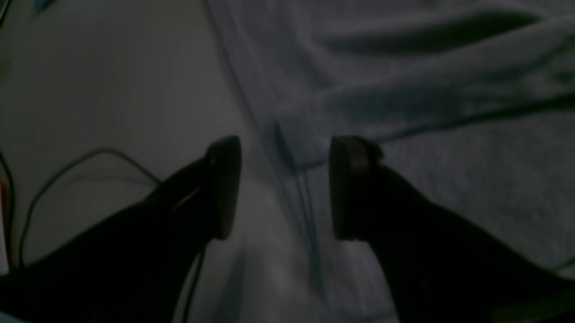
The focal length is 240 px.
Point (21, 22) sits 12.5 inches from the camera.
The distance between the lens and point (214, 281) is 6.7 inches.
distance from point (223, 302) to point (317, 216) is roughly 3.5 inches
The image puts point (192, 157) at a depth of 7.6 inches.
